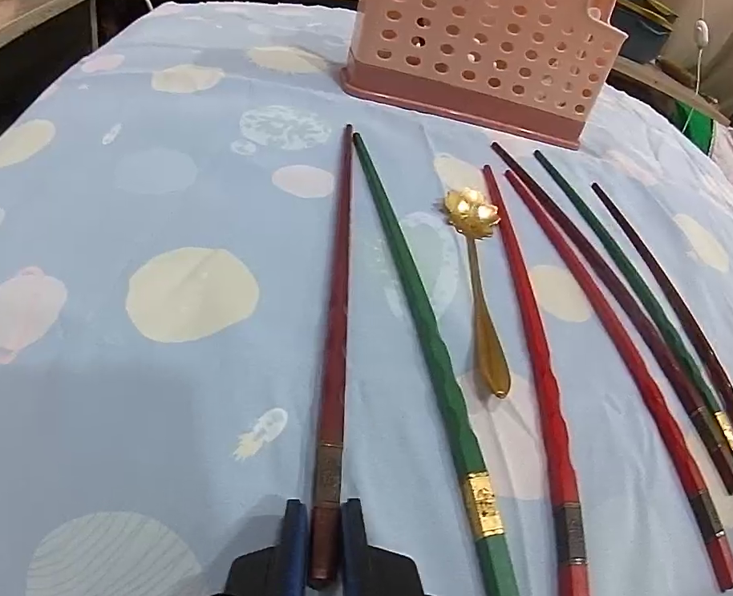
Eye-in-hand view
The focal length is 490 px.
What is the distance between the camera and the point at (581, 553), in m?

Maybe 0.122 m.

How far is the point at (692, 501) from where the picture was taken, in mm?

Around 144 mm.

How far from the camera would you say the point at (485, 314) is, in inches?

Roughly 7.4 in.

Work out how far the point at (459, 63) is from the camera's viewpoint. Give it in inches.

Its depth is about 11.8 in.

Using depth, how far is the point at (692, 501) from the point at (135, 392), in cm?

I get 19.9 cm.

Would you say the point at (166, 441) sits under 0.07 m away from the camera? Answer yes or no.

No

